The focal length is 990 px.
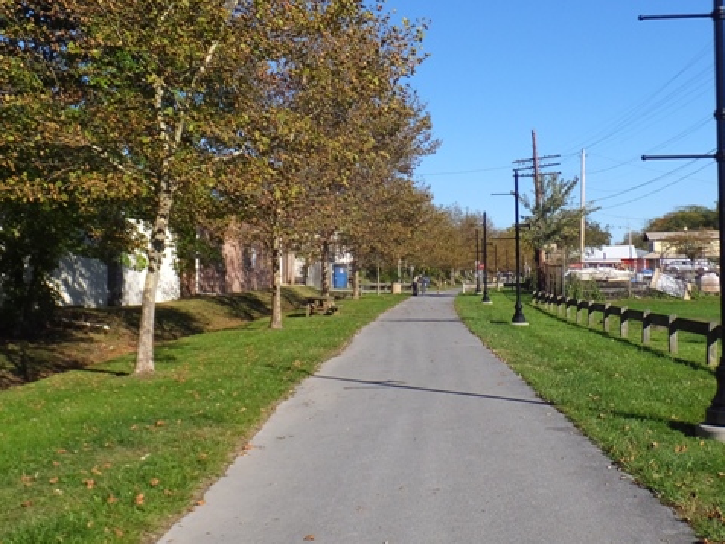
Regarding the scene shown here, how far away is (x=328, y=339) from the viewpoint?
24403mm

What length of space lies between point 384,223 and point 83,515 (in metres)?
35.9

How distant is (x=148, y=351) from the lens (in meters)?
16.4

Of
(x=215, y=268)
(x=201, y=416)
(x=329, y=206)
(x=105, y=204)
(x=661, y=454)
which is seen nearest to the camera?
(x=661, y=454)

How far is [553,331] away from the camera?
88.3ft

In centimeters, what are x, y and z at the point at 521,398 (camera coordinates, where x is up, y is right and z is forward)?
(-170, 214, 1331)

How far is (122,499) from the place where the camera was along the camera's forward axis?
762cm

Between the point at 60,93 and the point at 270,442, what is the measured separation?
8.39 meters

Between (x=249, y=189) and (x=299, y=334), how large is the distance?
36.8ft

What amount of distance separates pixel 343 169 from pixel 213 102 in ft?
12.5

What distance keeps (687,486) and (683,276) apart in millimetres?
58035

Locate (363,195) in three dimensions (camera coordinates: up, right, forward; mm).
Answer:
(2964, 35, 38628)

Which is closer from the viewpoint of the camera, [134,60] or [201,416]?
[201,416]

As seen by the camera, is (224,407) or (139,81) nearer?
(224,407)

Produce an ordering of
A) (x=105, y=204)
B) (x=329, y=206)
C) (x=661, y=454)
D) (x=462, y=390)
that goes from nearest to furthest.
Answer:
(x=661, y=454)
(x=462, y=390)
(x=105, y=204)
(x=329, y=206)

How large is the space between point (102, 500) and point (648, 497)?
413 cm

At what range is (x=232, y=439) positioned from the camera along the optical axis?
10.3 m

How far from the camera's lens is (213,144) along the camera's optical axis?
1607 centimetres

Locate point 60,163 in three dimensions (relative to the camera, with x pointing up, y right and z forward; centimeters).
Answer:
(170, -475, 1576)

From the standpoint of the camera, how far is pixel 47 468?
346 inches

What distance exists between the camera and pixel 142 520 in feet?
23.3

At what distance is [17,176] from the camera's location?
1538 cm

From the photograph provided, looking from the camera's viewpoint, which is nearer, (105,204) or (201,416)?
(201,416)
